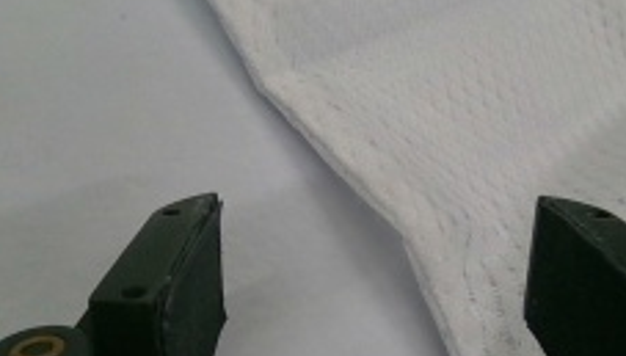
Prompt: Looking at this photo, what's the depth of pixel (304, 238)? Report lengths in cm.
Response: 14.7 centimetres

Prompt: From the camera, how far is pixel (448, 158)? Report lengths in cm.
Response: 17.1 centimetres

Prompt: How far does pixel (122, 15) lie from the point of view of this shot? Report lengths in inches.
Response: 6.2 inches

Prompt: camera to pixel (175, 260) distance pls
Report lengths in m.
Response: 0.081 metres

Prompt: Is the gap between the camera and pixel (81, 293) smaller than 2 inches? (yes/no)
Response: no

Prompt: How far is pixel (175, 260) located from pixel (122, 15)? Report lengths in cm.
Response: 9.9 centimetres

